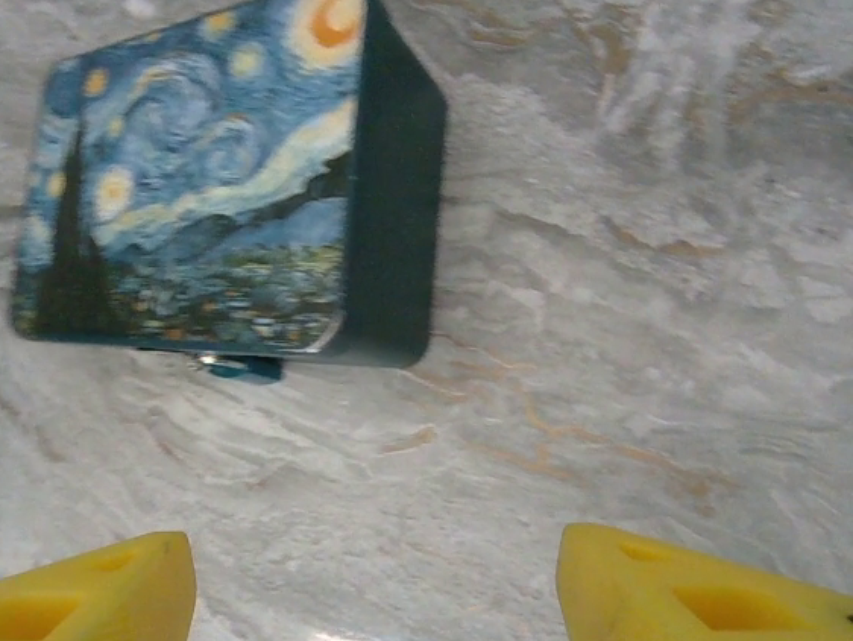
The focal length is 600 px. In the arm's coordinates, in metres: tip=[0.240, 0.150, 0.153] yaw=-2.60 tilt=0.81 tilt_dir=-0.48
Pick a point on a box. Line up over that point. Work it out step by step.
Box: at (195, 195)
Where the gripper would land: (560, 501)
Error right in the picture ≈ -0.104 m
Error up in the picture ≈ 0.110 m
Picture right, in the arm's axes = (cos(yaw), sin(yaw)) = (cos(-2.60), sin(-2.60)) = (-0.857, -0.516)
Picture up, in the arm's axes = (-sin(yaw), cos(yaw)) = (0.516, -0.857)
Move = error right · picture right + error up · picture up = -0.104 · (-0.857, -0.516) + 0.110 · (0.516, -0.857) = (0.146, -0.041) m
Goal = tip + move = (0.240, 0.150) + (0.146, -0.041) = (0.386, 0.109) m
Length of the move = √(0.146² + (-0.041)²) = 0.152 m
Lined up before moving (within 0.02 m)? 0.152 ≥ 0.02, so no
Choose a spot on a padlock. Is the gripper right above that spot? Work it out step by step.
Padlock: at (239, 369)
Where the gripper would land: (560, 501)
Error right in the picture ≈ -0.125 m
Error up in the picture ≈ 0.053 m
Picture right, in the arm's axes = (cos(yaw), sin(yaw)) = (cos(-2.60), sin(-2.60)) = (-0.857, -0.516)
Picture up, in the arm's axes = (-sin(yaw), cos(yaw)) = (0.516, -0.857)
Move = error right · picture right + error up · picture up = -0.125 · (-0.857, -0.516) + 0.053 · (0.516, -0.857) = (0.134, 0.019) m
Goal = tip + move = (0.240, 0.150) + (0.134, 0.019) = (0.374, 0.169) m
Length of the move = √(0.134² + 0.019²) = 0.135 m
Lined up (within 0.02 m)? 0.135 ≥ 0.02, so no
